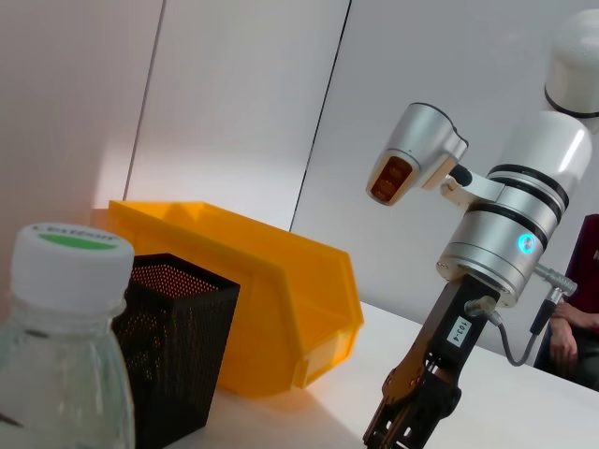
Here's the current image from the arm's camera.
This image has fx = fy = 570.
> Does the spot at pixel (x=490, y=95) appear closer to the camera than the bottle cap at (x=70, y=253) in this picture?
No.
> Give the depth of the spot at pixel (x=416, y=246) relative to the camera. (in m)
Looks like 0.845 meters.
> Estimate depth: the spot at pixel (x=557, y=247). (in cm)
The spot at pixel (x=557, y=247) sits about 77.3 centimeters away.
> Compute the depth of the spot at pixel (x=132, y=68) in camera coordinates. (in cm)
Estimated at 50.7 centimeters.
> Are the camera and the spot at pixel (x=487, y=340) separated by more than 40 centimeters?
Yes.
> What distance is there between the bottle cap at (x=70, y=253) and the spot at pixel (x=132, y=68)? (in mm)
That's roughly 393 millimeters.
